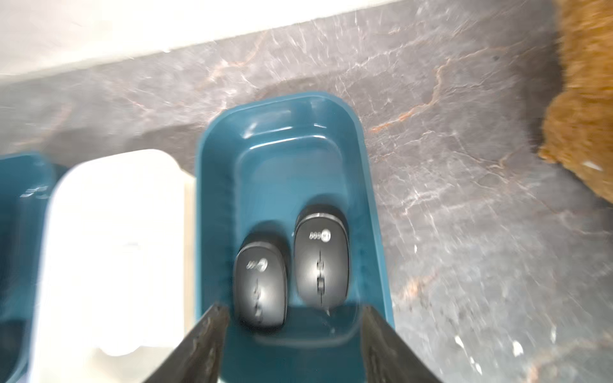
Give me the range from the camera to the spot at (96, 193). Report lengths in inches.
10.0 in
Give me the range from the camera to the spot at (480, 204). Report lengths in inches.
8.8 in
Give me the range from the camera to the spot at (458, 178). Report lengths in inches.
9.1 in
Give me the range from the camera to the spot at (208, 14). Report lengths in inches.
12.6 in
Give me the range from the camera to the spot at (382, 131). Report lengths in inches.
10.0 in
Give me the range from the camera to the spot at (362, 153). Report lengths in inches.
7.3 in
